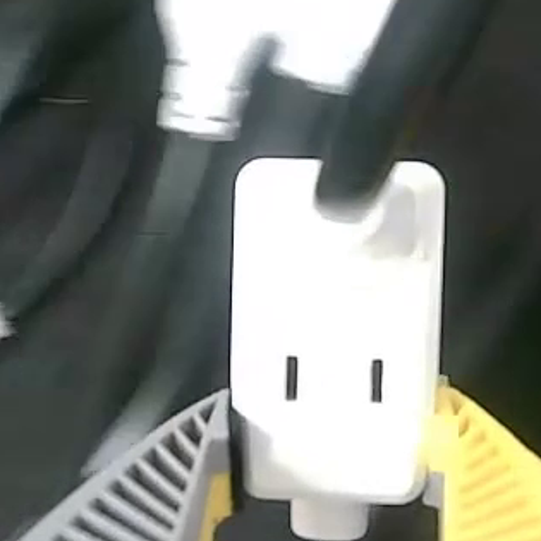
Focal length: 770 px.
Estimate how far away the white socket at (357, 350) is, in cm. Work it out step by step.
Actual size ≈ 3.2 cm
Opposite edges: (230, 346), (438, 353)
Size in pixels = √((438 - 230)² + (353 - 346)²) = 208 px
Distance = focal length · actual size / size in pixels = 770 · 3.2 / 208 = 11.8 cm
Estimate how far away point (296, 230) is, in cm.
11.8
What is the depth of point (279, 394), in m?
0.121
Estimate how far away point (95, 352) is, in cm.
18.4
